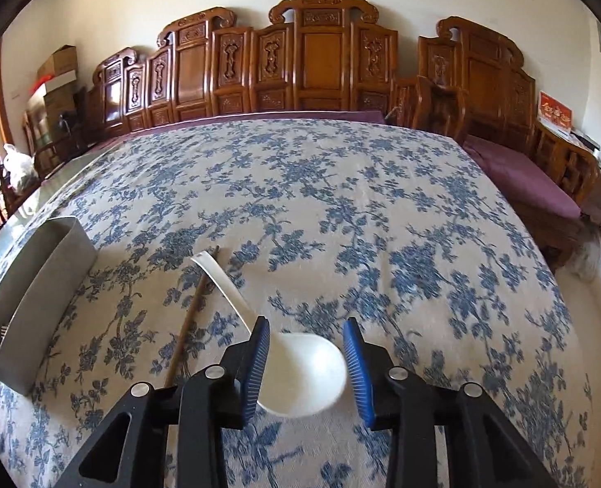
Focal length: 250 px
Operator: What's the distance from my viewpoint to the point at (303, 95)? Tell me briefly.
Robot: The camera sees the point at (303, 95) at a depth of 1.07 metres.
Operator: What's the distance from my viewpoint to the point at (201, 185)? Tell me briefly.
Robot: The camera sees the point at (201, 185) at a depth of 0.33 metres.
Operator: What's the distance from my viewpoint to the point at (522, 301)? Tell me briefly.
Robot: The camera sees the point at (522, 301) at a depth of 0.17 metres.
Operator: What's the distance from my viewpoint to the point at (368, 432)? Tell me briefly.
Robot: The camera sees the point at (368, 432) at a depth of 0.11 metres.
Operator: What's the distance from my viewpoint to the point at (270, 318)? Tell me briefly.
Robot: The camera sees the point at (270, 318) at a depth of 0.17 metres.
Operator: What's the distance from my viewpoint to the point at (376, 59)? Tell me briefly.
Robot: The camera sees the point at (376, 59) at a depth of 0.91 metres.
